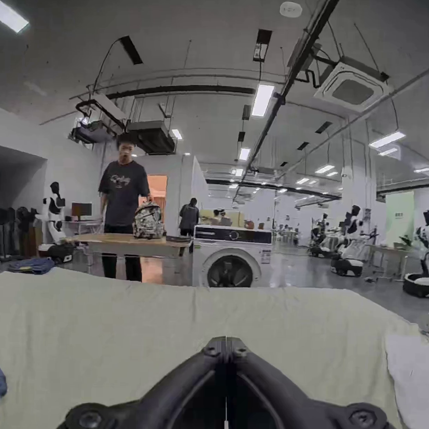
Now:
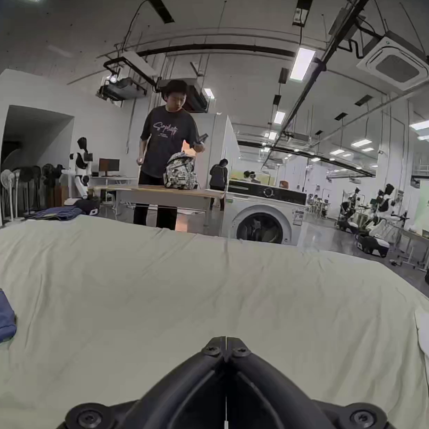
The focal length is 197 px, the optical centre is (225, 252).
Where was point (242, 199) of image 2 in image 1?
[209, 244]
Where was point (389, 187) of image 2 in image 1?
[355, 208]
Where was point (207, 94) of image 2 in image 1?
[175, 135]
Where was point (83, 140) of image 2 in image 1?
[56, 184]
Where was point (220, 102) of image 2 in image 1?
[188, 142]
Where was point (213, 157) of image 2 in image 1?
[182, 197]
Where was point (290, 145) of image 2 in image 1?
[257, 180]
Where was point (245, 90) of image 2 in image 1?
[211, 129]
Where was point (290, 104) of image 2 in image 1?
[254, 140]
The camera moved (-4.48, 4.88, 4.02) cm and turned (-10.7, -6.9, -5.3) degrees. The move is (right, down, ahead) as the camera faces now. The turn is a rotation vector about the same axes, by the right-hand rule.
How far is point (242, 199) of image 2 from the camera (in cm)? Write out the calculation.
Same point in image 1: (209, 244)
Lens distortion: small
Corrected for the turn = (209, 244) rotated by (10.7, 6.9, 5.3) degrees = (235, 206)
Disparity in x = 235 - 242 = -7 px, too small to triangulate
Depth by eye ~ 135.2 cm
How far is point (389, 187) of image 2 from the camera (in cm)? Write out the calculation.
Same point in image 1: (355, 208)
Lens distortion: too large to triangulate
Depth by eye ~ 301.0 cm
